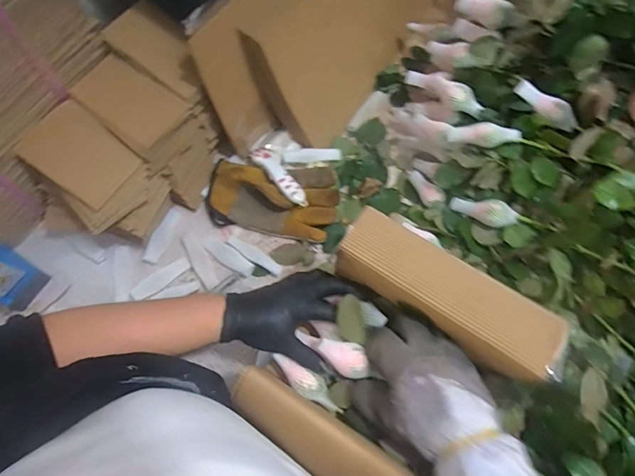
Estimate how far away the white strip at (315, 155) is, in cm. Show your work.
Opposite edges: (282, 155), (341, 155)
Actual span ~ 9.4 cm
Span in pixels = 341 - 282 = 59 px
Focal length ~ 410 px
Distance from the camera = focal length * actual span / span in pixels = 410 * 9.4 / 59 = 65.3 cm
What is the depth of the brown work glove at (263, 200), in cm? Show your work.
Opposite edges: (206, 195), (338, 205)
Actual span ~ 19.8 cm
Span in pixels = sqrt((338 - 206)**2 + (205 - 195)**2) = 132 px
Distance from the camera = focal length * actual span / span in pixels = 410 * 19.8 / 132 = 61.5 cm
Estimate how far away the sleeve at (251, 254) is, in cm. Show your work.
Opposite edges: (229, 237), (281, 273)
Actual span ~ 9.5 cm
Span in pixels = sqrt((281 - 229)**2 + (273 - 237)**2) = 63 px
Distance from the camera = focal length * actual span / span in pixels = 410 * 9.5 / 63 = 61.8 cm
